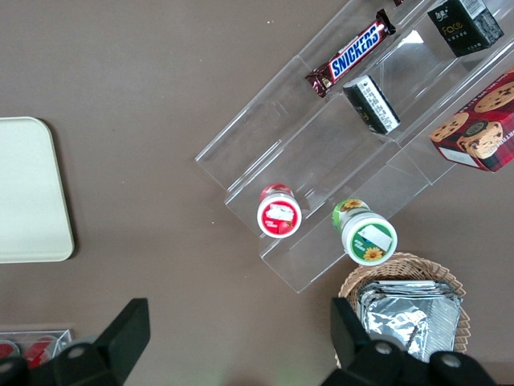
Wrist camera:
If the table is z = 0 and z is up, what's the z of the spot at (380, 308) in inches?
2.7 inches.
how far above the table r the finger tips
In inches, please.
15.7 inches.
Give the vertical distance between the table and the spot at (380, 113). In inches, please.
5.6 inches.
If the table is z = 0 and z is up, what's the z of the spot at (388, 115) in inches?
5.6 inches.
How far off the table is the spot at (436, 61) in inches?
1.1 inches.
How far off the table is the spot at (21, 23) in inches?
0.0 inches.
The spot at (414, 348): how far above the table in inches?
2.5 inches.
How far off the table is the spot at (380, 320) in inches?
2.5 inches.
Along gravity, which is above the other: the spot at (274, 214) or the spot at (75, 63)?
The spot at (274, 214).
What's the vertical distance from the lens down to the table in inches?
21.1 inches.
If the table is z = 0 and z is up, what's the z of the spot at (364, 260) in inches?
9.2 inches.
